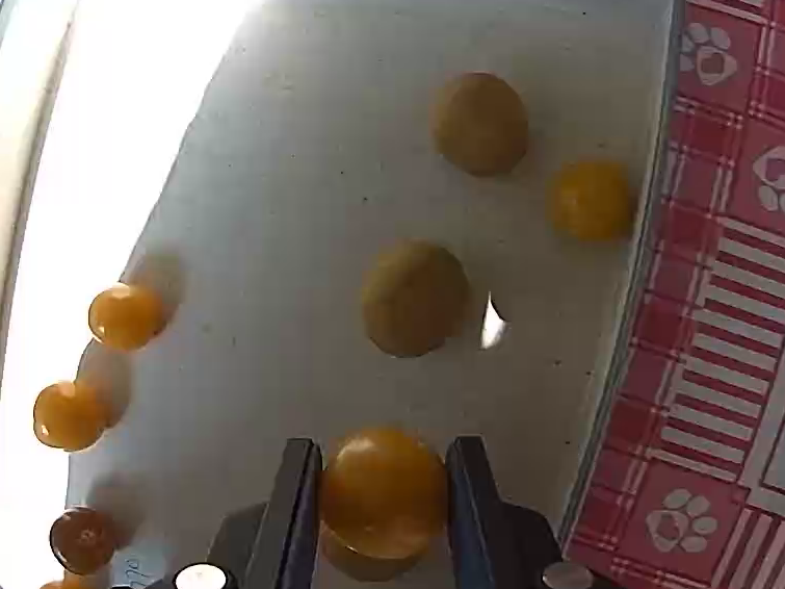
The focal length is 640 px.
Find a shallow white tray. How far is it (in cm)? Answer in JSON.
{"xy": [236, 139], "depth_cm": 18.0}
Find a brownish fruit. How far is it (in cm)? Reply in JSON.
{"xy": [478, 121], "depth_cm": 14.2}
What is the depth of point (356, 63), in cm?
16.9
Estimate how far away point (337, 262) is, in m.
0.170
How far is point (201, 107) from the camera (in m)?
0.184
